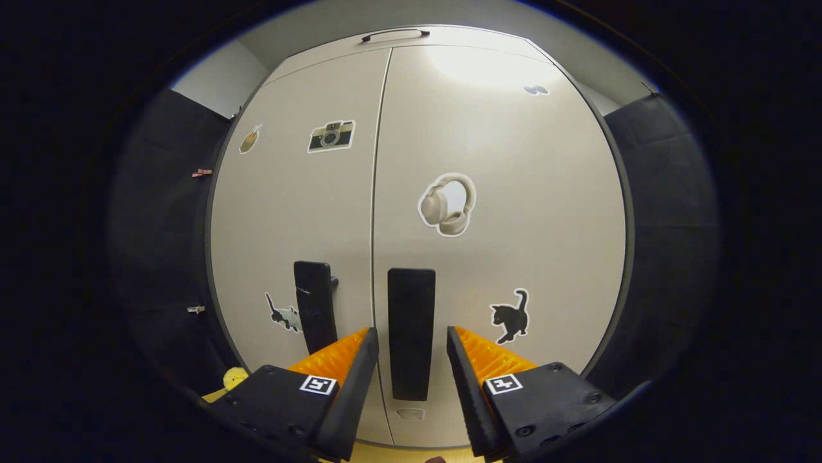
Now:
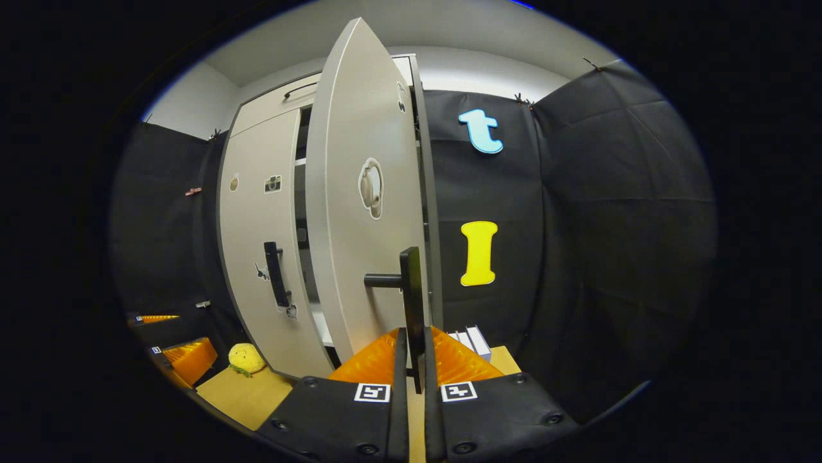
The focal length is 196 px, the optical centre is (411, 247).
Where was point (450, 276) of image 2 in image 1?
hidden
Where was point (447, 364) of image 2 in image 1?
on the gripper
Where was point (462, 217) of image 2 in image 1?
hidden
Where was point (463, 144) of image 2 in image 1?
hidden
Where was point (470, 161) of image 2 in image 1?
hidden
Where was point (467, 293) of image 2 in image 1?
hidden
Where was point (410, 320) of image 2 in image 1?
on the gripper
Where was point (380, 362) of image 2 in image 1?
on the gripper
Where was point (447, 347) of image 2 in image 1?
on the gripper
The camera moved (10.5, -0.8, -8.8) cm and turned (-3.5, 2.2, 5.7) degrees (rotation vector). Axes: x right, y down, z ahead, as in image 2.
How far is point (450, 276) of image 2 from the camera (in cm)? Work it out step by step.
Same point in image 1: hidden, so can't triangulate
Depth by eye ≈ 66.0 cm
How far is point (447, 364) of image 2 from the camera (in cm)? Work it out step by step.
Same point in image 1: it moves with the camera, so can't triangulate
Depth by eye ≈ 8.4 cm
